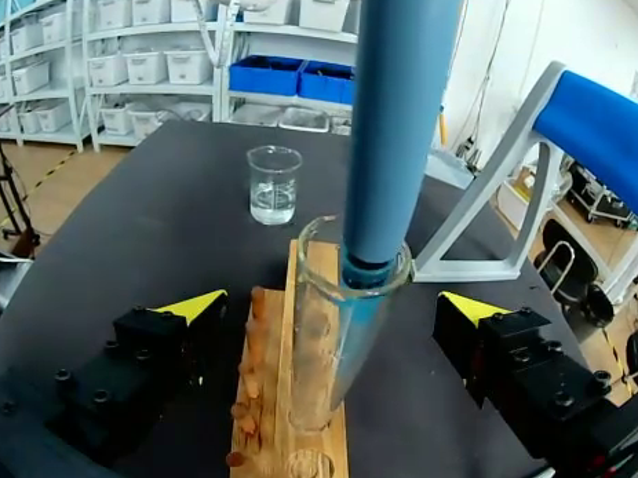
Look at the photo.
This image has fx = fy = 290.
the spot at pixel column 134, row 3 distance to camera - 111.5 cm.
the spot at pixel column 250, row 109 distance to camera - 189.5 cm.
the spot at pixel column 171, row 105 distance to camera - 175.2 cm.
